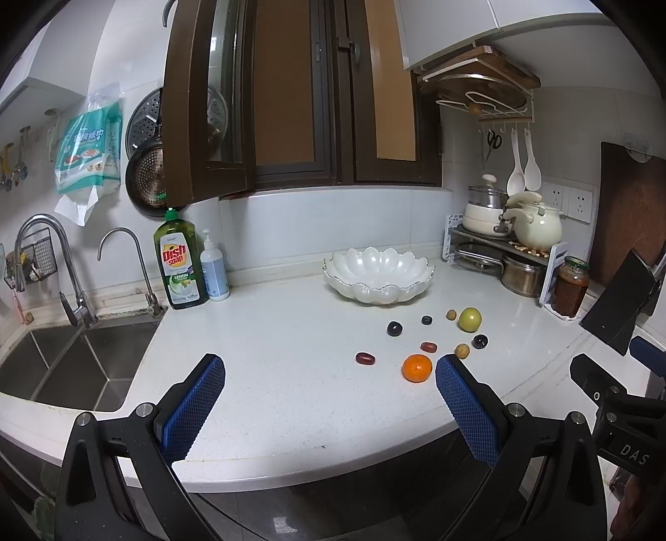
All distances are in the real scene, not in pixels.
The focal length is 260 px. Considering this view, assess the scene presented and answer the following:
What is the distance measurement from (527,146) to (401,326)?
2.120ft

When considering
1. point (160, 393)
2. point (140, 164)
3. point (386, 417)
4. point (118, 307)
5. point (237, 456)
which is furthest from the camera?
point (118, 307)

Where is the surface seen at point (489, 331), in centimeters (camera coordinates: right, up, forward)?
(32.9, -10.2, 45.1)

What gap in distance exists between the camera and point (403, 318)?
0.525 metres

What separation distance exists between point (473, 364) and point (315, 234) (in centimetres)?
54.3

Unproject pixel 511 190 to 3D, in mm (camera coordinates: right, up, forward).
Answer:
(547, 278, 595)

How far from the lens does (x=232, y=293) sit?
66.8cm

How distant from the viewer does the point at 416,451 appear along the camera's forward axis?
272 millimetres

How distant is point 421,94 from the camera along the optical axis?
0.571 metres

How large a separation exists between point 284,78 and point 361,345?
0.850 meters

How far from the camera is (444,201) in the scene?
0.816 meters

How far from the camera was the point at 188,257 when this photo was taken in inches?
21.82

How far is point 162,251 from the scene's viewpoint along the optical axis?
0.519m

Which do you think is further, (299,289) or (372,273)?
(372,273)

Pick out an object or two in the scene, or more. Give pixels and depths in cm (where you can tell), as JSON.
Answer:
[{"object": "green round fruit", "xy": [469, 319], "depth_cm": 44.3}, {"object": "empty white scalloped bowl", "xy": [378, 275], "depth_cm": 72.4}, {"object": "pump bottle", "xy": [214, 271], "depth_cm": 59.4}, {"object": "sink", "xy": [63, 366]}, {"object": "orange mandarin", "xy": [416, 367], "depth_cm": 34.7}, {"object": "dish soap bottle", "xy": [180, 262], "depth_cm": 54.6}]

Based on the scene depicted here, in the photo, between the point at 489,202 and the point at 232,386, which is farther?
the point at 489,202

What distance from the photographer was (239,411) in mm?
311

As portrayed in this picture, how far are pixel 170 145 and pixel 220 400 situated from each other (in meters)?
0.415
